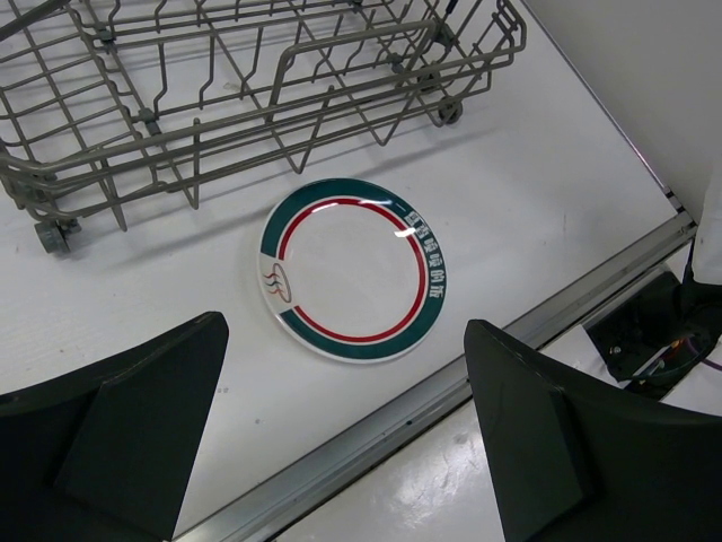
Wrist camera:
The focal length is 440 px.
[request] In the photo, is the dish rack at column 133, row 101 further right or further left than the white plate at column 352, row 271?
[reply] Left
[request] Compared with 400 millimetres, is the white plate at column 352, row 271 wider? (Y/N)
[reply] N
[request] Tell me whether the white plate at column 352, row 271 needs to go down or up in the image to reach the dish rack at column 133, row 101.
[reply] Up
